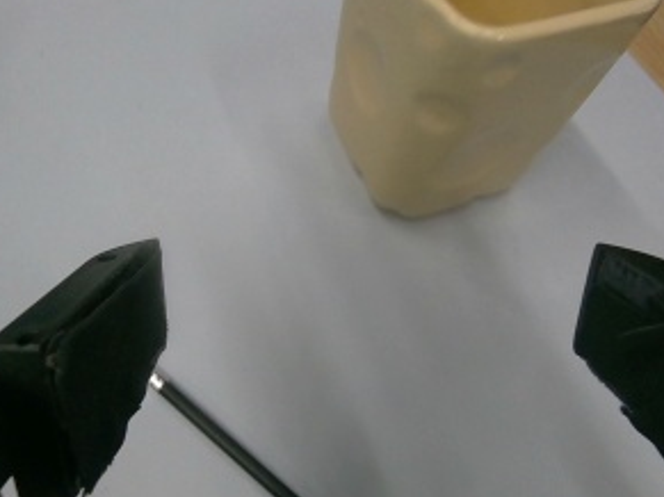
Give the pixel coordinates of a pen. <227, 447>
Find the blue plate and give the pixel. not in the image
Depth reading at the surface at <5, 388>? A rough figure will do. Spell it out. sixty millimetres
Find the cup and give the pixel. <489, 78>
